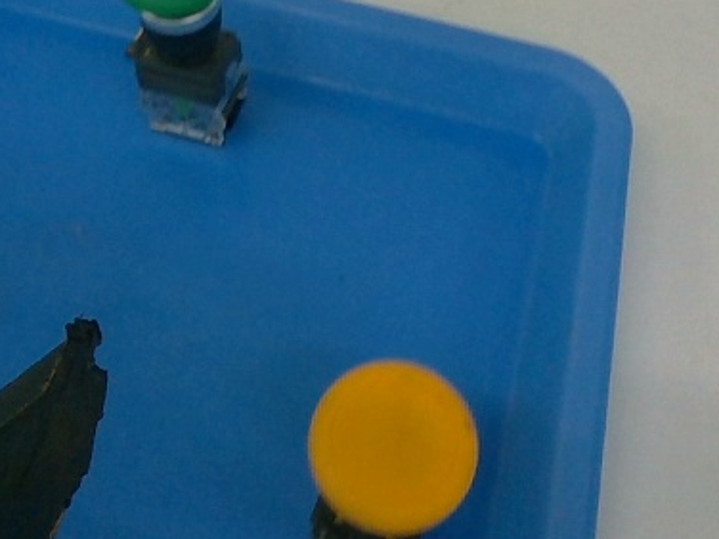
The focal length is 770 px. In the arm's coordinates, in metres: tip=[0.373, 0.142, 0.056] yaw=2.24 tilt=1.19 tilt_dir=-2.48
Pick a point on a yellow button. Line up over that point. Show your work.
Yellow button: at (391, 461)
Spot straight below the gripper: (382, 530)
Offset right in the picture ≈ 0.002 m
Offset up in the picture ≈ 0.014 m
Picture right, in the arm's axes = (cos(yaw), sin(yaw)) = (cos(2.24), sin(2.24)) = (-0.620, 0.784)
Picture up, in the arm's axes = (-sin(yaw), cos(yaw)) = (-0.784, -0.620)
Move = offset right · picture right + offset up · picture up = 0.002 · (-0.620, 0.784) + 0.014 · (-0.784, -0.620) = (-0.012, -0.007) m
Target = tip + move = (0.373, 0.142) + (-0.012, -0.007) = (0.361, 0.135) m
Length of the move = √((-0.012)² + (-0.007)²) = 0.014 m
Lined up before moving (within 0.02 m)? 0.014 < 0.02, so yes
